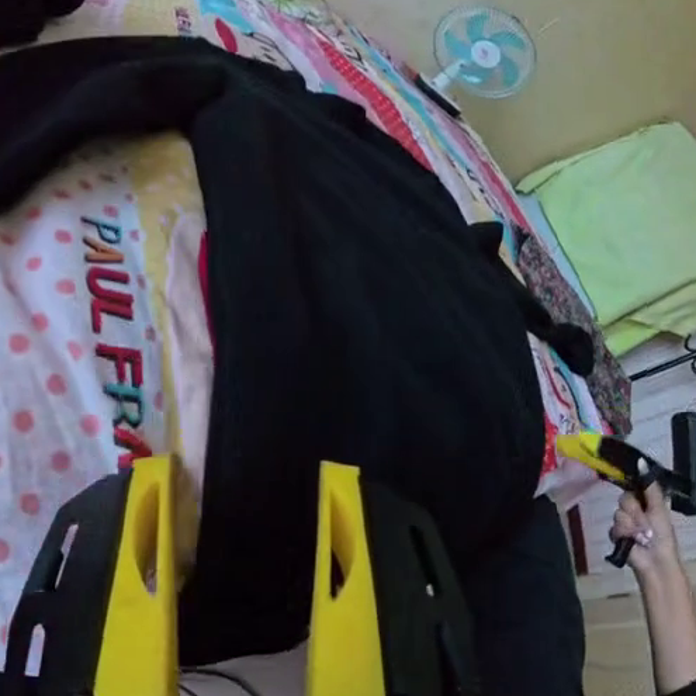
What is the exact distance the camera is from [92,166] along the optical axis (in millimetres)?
197

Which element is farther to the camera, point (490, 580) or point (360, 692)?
point (490, 580)

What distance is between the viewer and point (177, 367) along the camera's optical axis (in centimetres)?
16.7

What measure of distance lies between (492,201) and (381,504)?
3.601ft

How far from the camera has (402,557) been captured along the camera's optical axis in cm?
8.3

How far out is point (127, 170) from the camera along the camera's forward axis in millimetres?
215

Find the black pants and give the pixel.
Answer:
[355,317]

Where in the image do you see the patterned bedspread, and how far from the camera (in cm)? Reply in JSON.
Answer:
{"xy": [30, 346], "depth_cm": 12.1}

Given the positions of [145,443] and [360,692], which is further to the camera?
[145,443]

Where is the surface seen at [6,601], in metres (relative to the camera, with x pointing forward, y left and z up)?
(0.081, 0.117, -0.081)

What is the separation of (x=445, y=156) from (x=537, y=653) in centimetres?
95.2

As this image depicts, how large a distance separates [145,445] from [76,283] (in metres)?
0.080

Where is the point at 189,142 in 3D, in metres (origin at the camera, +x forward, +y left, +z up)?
(0.272, 0.107, 0.162)

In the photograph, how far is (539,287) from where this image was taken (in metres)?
0.872

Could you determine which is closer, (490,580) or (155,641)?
(155,641)

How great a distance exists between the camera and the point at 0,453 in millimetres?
97

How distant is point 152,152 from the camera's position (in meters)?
0.240

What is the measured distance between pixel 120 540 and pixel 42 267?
13.6 cm

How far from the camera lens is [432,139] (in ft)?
2.980
